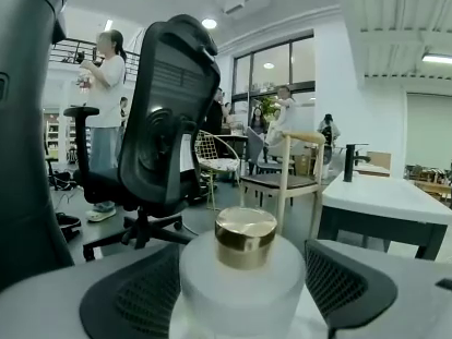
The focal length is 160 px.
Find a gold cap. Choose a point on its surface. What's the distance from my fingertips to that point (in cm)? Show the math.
Where the fingertips would meet: at (260, 240), depth ≈ 11.0 cm
Gold cap: at (246, 244), depth ≈ 6.1 cm
Forward = object depth − fingertip depth = 6.1 − 11.0 = -4.9 cm
Right of the fingertips ≈ -0.9 cm
Down from the fingertips ≈ -2.2 cm
Straight-line distance = √(forward² + right² + down²) = √((-4.9)² + (-0.9)² + (-2.2)²) = 5.4 cm
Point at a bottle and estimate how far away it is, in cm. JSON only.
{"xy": [241, 275], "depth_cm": 6.2}
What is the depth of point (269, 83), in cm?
532.4
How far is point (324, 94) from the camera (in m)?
3.964
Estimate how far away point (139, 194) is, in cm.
49.2
